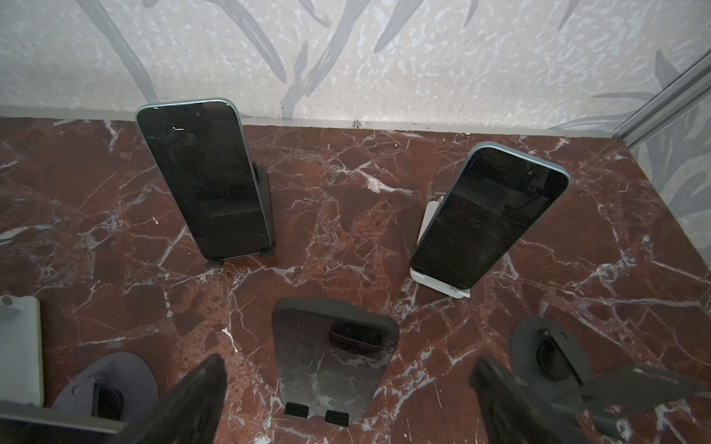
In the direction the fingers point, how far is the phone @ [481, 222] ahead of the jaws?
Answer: I'd say 5.2 inches.
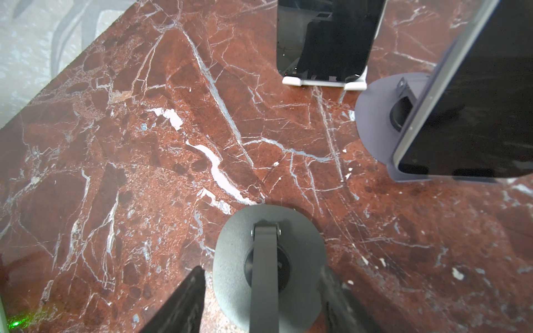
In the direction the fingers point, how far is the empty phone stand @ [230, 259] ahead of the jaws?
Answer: I'd say 1.3 inches.
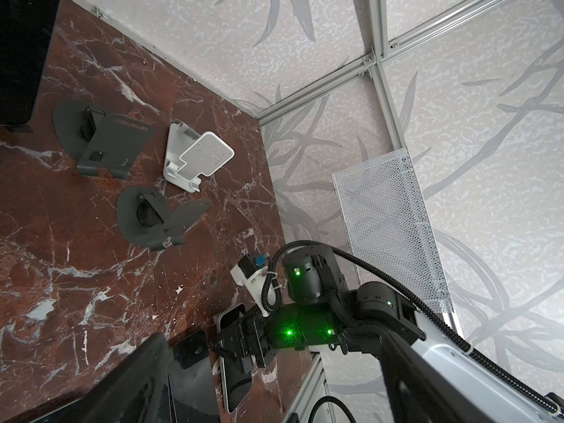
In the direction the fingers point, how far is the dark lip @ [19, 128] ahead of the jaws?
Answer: I'd say 7.0 inches.
